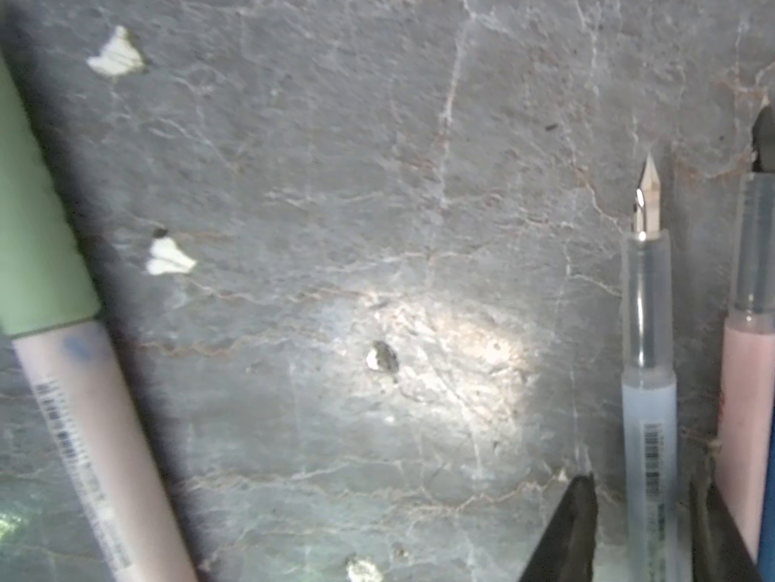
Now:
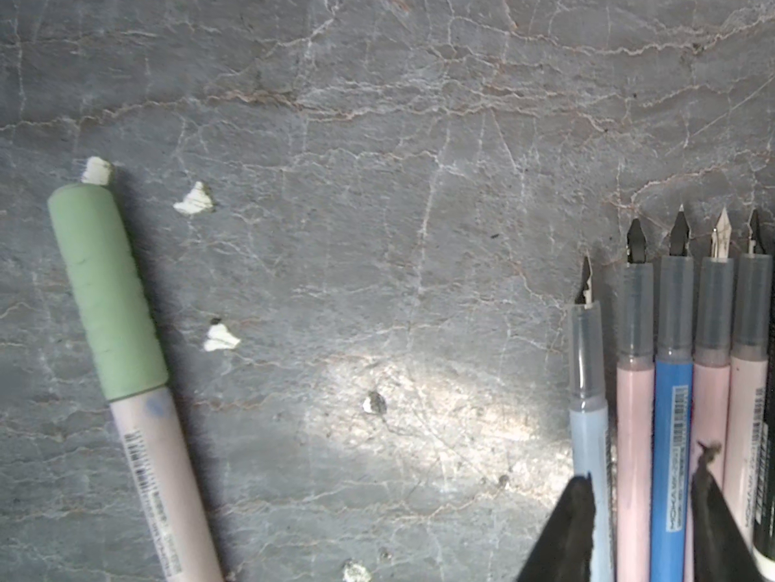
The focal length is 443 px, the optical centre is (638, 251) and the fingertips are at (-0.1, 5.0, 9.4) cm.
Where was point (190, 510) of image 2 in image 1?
[140, 486]
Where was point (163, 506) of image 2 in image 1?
[99, 482]
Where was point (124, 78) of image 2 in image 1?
out of view
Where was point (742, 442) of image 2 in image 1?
out of view
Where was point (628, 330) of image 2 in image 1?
[747, 273]
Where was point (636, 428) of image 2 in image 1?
[751, 414]
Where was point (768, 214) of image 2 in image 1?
out of view
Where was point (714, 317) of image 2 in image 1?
out of view
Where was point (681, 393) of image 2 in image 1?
out of view
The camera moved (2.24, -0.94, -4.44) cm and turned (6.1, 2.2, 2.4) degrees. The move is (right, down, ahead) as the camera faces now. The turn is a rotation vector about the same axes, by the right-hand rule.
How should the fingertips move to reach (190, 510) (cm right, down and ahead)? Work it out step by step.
Same point in image 1: (140, 486)
Lens distortion: small
Without the rotation = (140, 486) rotated by (-6.1, -2.2, -2.4) degrees = (74, 588)
Parallax in x = 74 - 190 = -116 px
Pixels from centre = 74 - 638 = -564 px
Depth = (focal length * move right - pixels from centre * move ahead) / parallax = (443 * 2.24 - (-564) * (-4.44)) / (-116) = (992.32 - 2504.16) / (-116) = -1511.84 / (-116) = 13.0 cm
Right of the camera ≈ -13.2 cm
Down from the camera ≈ 7.2 cm
From the fingertips = (right, down, depth) - fingertips = (-13.2, 7.2, 13.0) - (-0.1, 5.0, 9.4) = (-13.1, 2.2, 3.6) cm
Would closing now pinch that exact spot? no
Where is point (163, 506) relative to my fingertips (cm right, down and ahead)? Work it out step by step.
Same point in image 1: (99, 482)
Lens distortion: small
Without the rotation = (99, 482) rotated by (-6.1, -2.2, -2.4) degrees = (26, 586)
Parallax in x = 26 - 163 = -137 px
Pixels from centre = 26 - 638 = -612 px
Depth = (focal length * move right - pixels from centre * move ahead) / parallax = (443 * 2.24 - (-612) * (-4.44)) / (-137) = (992.32 - 2717.28) / (-137) = -1724.96 / (-137) = 12.6 cm
Right of the camera ≈ -13.6 cm
Down from the camera ≈ 6.8 cm
From the fingertips = (right, down, depth) - fingertips = (-13.6, 6.8, 12.6) - (-0.1, 5.0, 9.4) = (-13.5, 1.8, 3.2) cm
Would closing now pinch that exact spot? no
